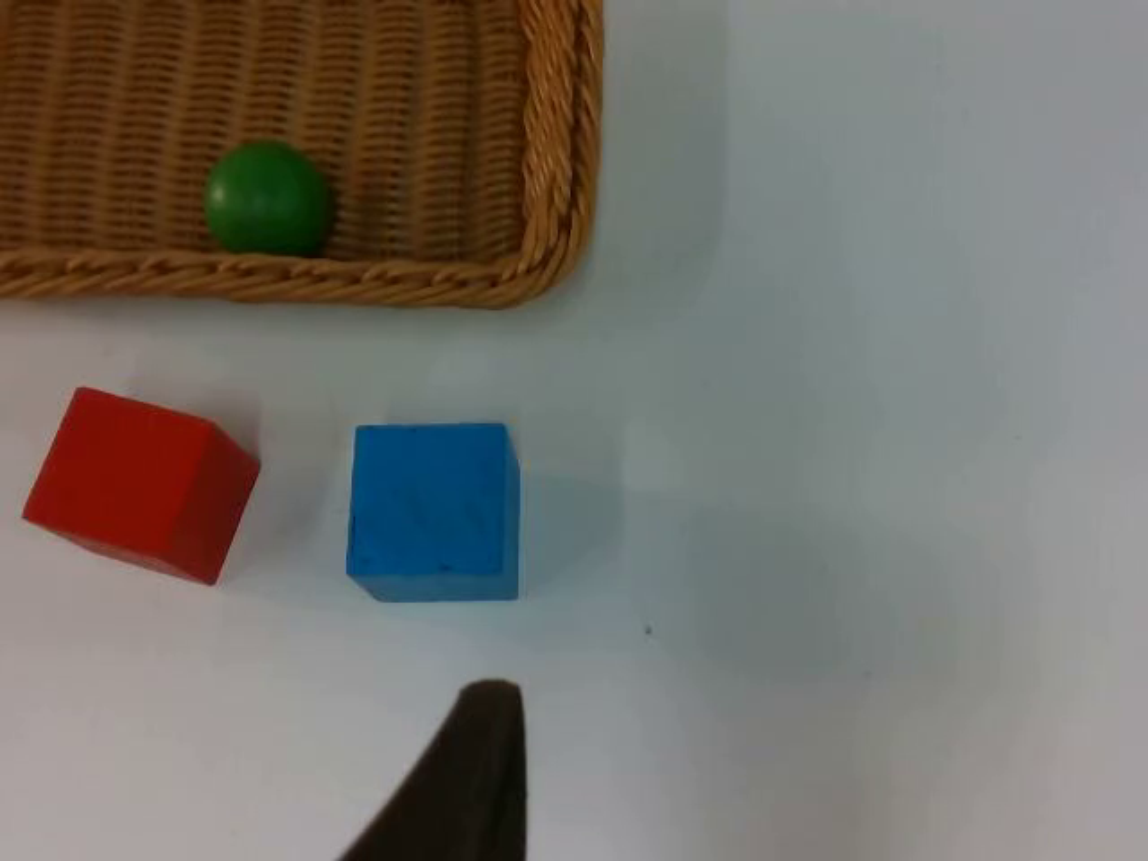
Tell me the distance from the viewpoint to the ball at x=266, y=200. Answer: 15.0 in
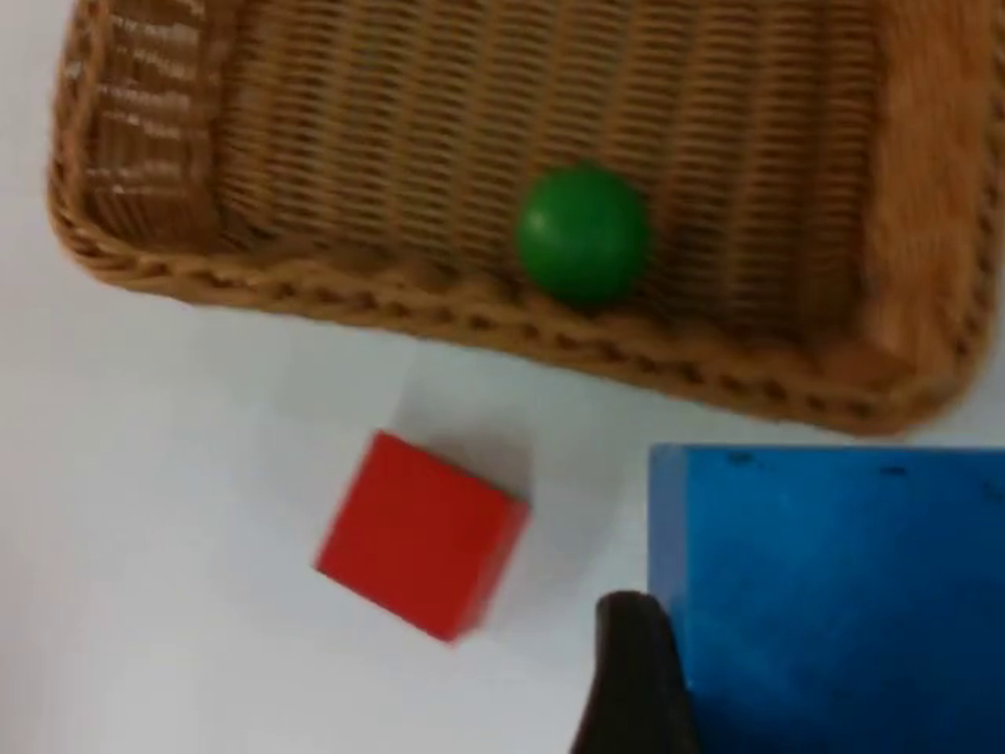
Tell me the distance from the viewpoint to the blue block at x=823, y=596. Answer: 4.0 in
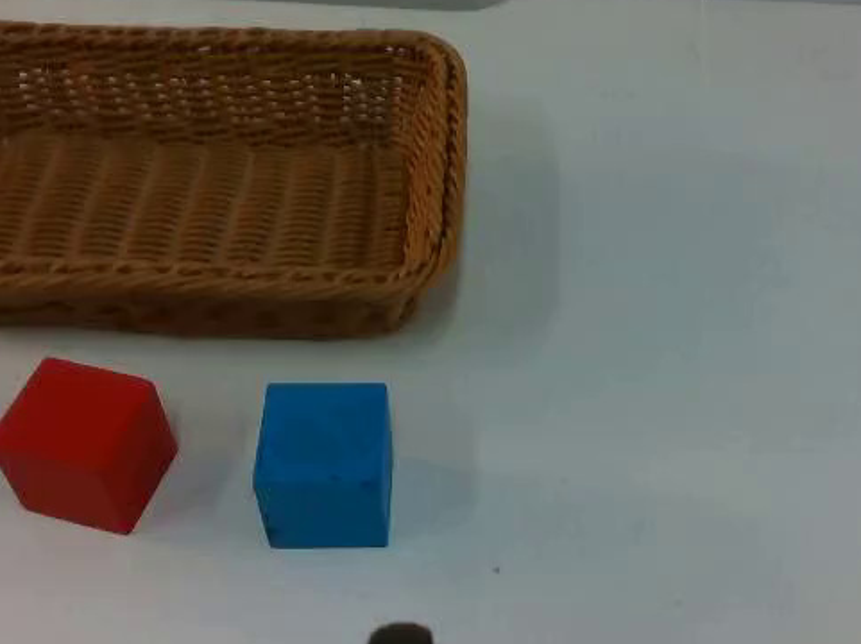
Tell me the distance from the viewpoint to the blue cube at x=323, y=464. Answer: 16.4 in
